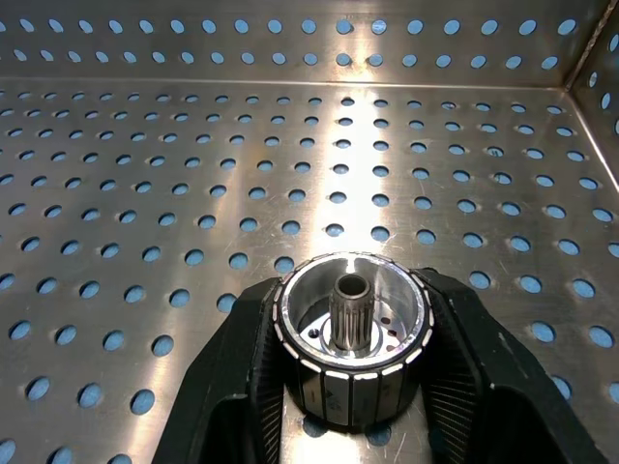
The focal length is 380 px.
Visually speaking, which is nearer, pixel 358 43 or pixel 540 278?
pixel 540 278

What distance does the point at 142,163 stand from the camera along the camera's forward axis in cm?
16.8

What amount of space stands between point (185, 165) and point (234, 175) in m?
0.024

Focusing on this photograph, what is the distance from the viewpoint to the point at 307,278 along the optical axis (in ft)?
0.338

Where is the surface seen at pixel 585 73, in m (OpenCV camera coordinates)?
(0.131, -0.076, 0.181)

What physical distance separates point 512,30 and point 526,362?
0.173 metres

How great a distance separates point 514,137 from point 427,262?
0.088 m

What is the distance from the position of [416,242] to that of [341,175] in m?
0.044

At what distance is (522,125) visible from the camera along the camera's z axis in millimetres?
180

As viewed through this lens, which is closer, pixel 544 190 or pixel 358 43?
pixel 544 190

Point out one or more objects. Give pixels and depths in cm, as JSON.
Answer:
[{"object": "metal roller", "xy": [352, 329], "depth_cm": 8.3}]

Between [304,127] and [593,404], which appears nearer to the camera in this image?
[593,404]

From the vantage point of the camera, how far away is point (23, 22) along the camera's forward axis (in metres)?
0.207

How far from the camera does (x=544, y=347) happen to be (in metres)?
0.110

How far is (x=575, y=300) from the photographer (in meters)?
0.120

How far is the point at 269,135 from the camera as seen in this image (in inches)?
6.95

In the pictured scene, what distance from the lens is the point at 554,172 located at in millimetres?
159

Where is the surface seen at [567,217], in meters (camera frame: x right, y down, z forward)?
(0.097, -0.006, 0.143)
